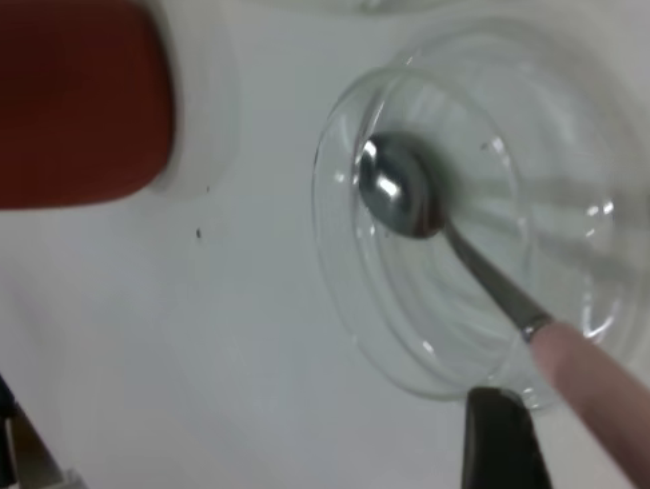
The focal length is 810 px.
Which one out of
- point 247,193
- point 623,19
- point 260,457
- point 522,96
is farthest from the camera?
point 260,457

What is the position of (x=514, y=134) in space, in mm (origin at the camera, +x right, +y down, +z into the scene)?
(42, -24, 179)

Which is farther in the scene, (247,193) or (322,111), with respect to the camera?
(247,193)

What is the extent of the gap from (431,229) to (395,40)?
5.0 cm

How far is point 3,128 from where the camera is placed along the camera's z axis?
28.7 centimetres

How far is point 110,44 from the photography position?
307 mm

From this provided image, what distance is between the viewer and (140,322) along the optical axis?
414mm

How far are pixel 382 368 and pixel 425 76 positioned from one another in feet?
0.29

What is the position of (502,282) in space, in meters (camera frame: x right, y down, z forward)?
(0.041, 0.009, 0.188)

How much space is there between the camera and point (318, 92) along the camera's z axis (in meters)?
0.24

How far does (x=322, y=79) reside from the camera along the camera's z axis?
9.33 inches

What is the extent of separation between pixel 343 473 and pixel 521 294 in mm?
115

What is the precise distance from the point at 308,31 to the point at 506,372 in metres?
0.11

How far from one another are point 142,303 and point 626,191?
0.960 ft

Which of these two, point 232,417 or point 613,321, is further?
point 232,417

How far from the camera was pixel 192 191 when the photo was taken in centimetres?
32.9

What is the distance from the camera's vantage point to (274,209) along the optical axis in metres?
0.28

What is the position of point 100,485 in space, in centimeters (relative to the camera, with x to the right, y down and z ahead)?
(-14.7, 15.8, 54.2)

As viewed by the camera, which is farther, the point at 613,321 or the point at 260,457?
the point at 260,457

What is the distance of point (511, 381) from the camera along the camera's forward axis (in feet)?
0.64

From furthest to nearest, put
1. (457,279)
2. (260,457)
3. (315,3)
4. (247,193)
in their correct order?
(260,457) > (247,193) > (315,3) > (457,279)

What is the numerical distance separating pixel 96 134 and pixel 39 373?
1.253ft

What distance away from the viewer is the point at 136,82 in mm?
312
